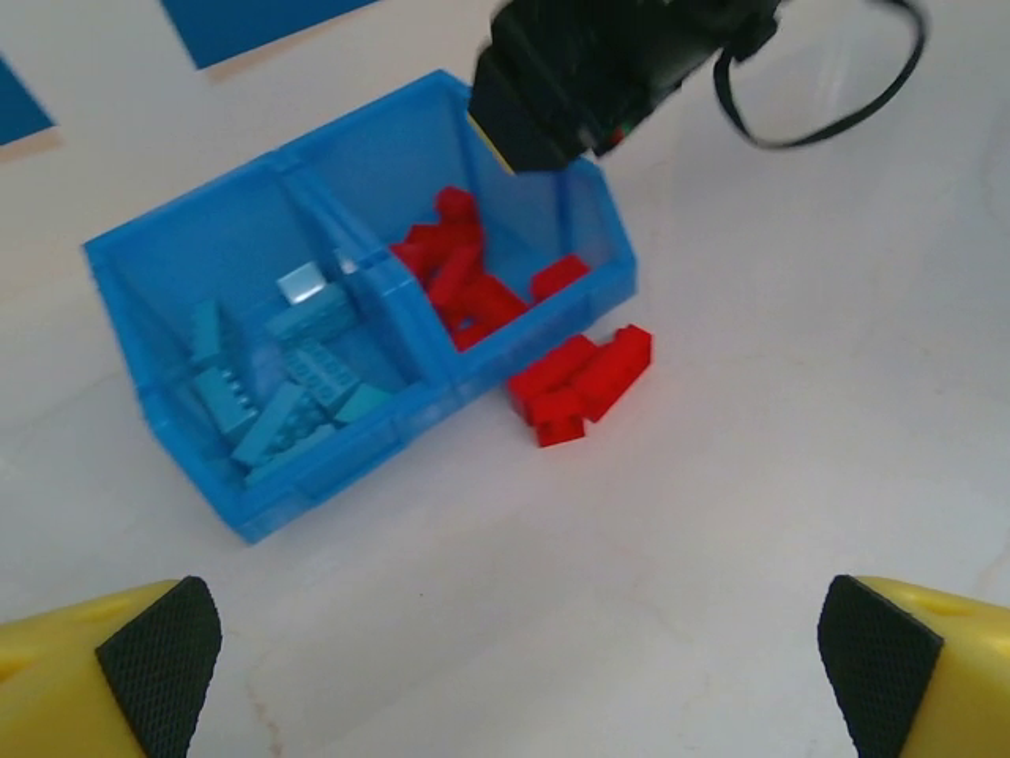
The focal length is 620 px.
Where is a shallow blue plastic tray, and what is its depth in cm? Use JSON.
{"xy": [163, 269], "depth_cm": 46.1}
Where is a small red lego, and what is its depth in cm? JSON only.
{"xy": [559, 275], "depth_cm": 44.9}
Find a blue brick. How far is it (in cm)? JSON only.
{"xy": [229, 406], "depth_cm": 42.5}
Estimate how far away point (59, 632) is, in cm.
7.4
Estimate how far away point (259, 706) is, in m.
0.337
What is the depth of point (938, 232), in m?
0.464
